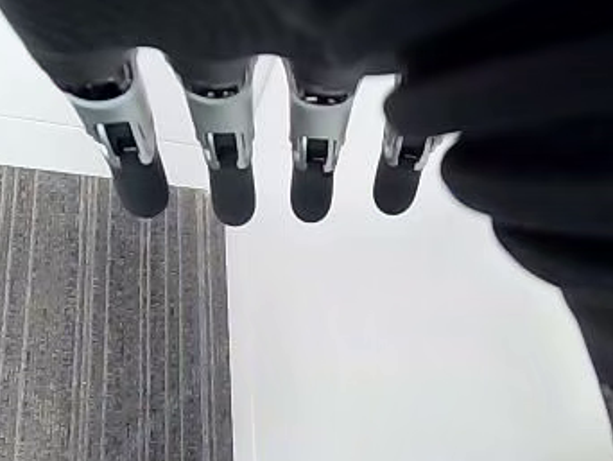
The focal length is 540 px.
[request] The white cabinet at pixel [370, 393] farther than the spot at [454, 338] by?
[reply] About 73 millimeters
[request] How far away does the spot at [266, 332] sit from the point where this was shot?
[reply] About 540 millimeters
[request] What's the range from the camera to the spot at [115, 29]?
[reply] About 81 millimeters
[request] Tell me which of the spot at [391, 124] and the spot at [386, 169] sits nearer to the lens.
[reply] The spot at [391, 124]
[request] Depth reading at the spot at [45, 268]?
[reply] About 630 millimeters
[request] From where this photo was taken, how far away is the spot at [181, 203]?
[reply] About 704 millimeters
